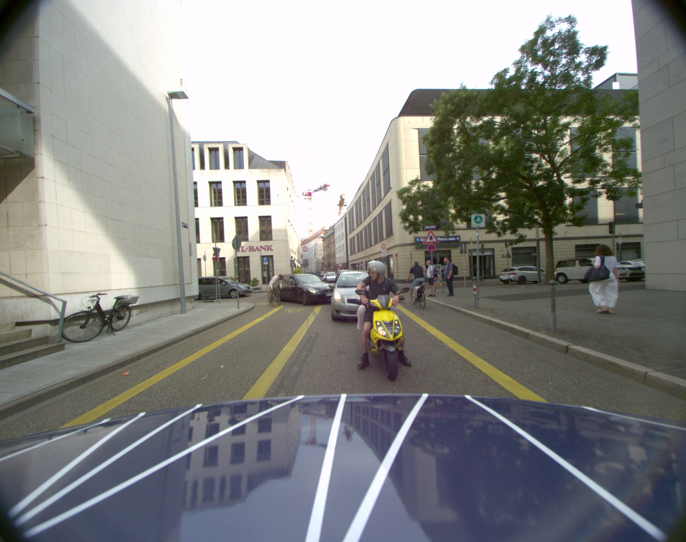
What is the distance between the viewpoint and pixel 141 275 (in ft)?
25.5

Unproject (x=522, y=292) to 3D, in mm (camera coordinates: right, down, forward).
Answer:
(8766, 894, 11831)

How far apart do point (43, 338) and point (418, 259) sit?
25335 millimetres

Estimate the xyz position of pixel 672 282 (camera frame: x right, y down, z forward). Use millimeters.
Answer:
(11099, 297, 8142)

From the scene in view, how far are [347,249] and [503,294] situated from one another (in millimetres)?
55829

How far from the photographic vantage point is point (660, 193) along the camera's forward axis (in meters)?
8.32

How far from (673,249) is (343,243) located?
6358 centimetres

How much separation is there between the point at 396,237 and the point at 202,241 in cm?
2029

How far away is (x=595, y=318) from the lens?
602cm

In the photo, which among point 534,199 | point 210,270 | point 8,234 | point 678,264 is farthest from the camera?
point 210,270

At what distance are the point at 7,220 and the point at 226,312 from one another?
633 centimetres

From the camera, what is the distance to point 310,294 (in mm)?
10764

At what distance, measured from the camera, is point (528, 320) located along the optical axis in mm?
6370

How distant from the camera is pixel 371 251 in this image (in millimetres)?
41342

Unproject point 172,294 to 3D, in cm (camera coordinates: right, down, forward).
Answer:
(-656, 78, 920)

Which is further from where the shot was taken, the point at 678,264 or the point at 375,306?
the point at 678,264

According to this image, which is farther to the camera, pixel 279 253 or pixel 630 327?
pixel 279 253

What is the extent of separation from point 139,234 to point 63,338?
359cm

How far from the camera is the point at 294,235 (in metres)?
32.6

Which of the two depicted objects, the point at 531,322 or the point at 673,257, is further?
the point at 673,257

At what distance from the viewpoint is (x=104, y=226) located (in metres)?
6.54

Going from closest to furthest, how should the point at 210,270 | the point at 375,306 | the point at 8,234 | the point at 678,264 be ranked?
1. the point at 375,306
2. the point at 8,234
3. the point at 678,264
4. the point at 210,270

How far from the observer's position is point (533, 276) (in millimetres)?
19147
